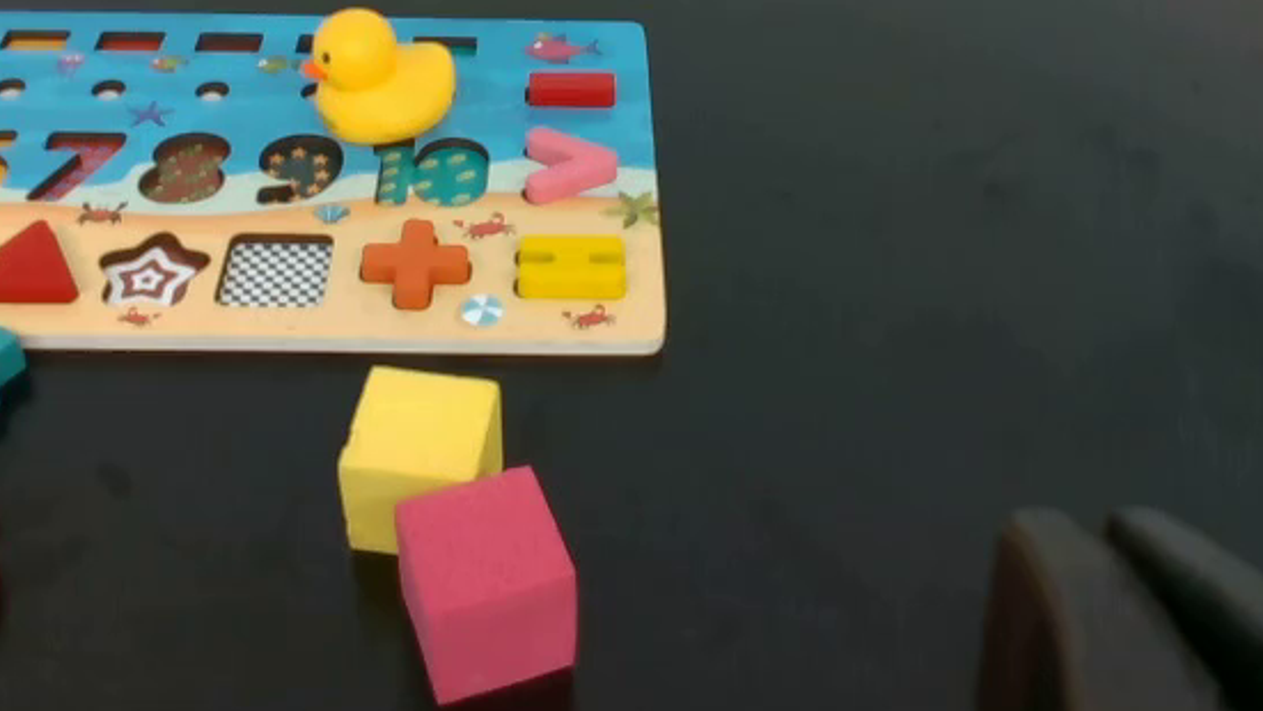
Question: Any idea how wide the yellow rubber duck at column 388, row 90 is?
Answer: roughly 4.3 cm

Question: Say how far the board at column 163, row 141 is from the red fish at column 551, row 49.
Answer: roughly 13.1 cm

Question: Give the depth of the board at column 163, row 141 relative to the camera.
Answer: roughly 43.0 cm

